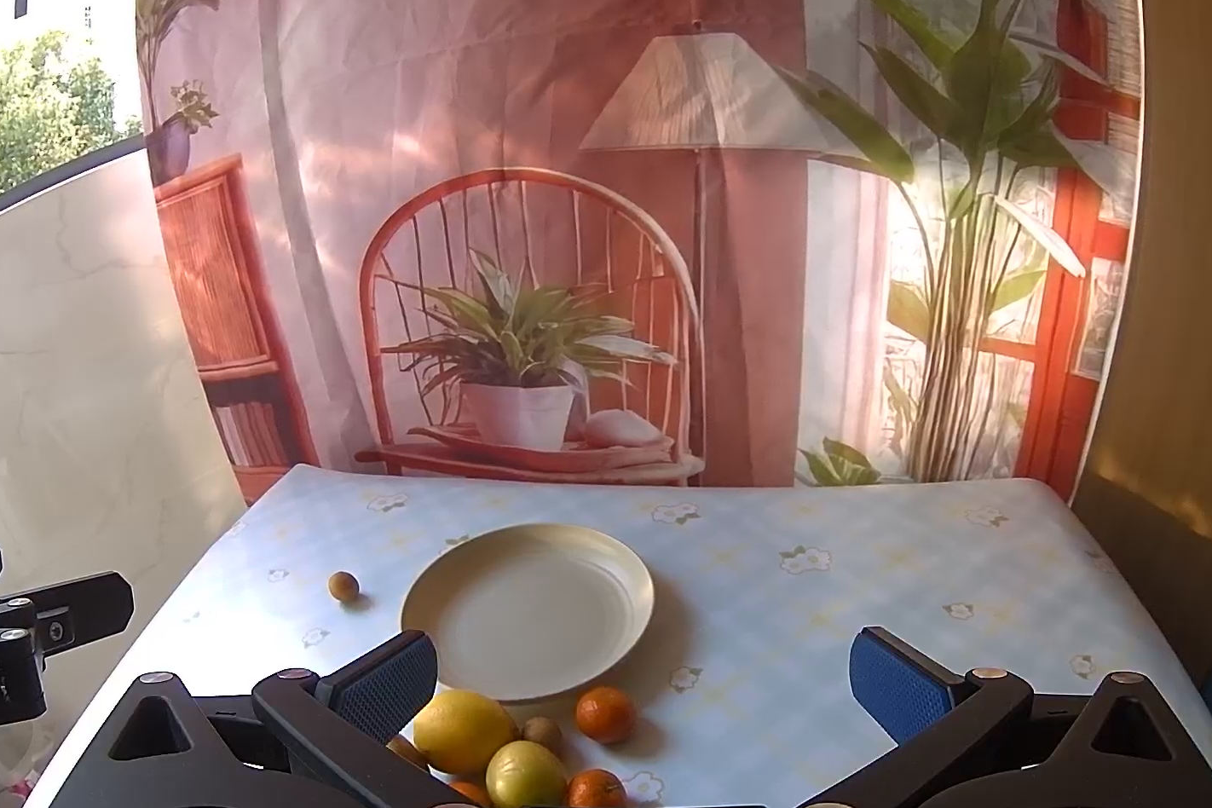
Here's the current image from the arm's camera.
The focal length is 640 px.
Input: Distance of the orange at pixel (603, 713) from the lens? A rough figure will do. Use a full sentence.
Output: The distance from the camera to the orange at pixel (603, 713) is 38cm.
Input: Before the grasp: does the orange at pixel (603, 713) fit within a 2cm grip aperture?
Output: No
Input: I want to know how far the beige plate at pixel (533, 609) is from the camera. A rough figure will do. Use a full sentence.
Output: The beige plate at pixel (533, 609) lies at roughly 50cm from the camera.
